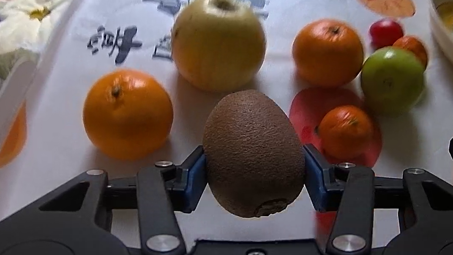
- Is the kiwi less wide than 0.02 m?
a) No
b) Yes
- a
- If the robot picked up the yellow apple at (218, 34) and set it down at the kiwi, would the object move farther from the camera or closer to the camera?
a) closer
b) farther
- a
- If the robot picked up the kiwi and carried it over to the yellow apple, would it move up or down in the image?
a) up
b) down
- a
